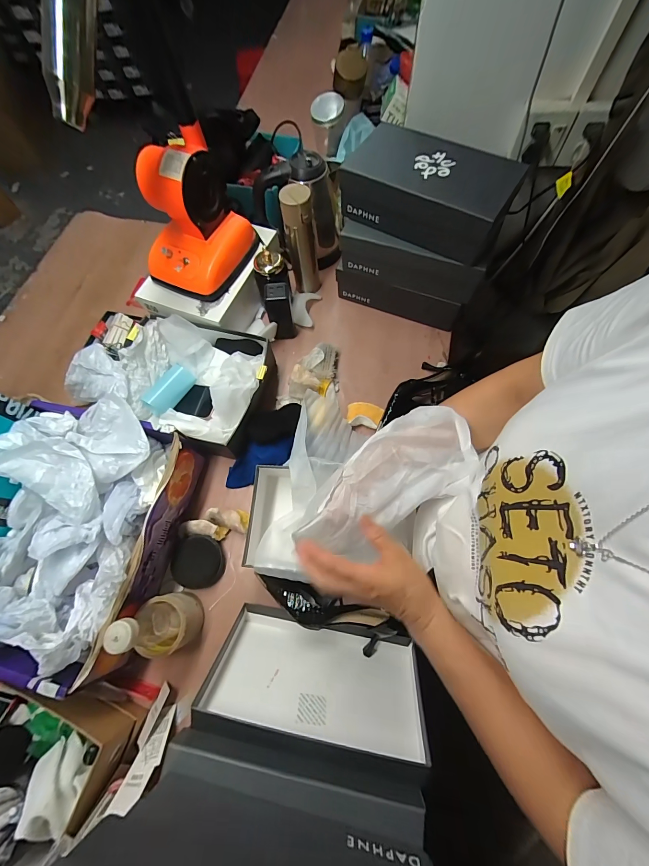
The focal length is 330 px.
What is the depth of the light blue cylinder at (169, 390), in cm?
69.1
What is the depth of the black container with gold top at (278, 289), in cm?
75.7
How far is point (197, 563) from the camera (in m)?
0.60
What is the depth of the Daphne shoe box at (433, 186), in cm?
62.9
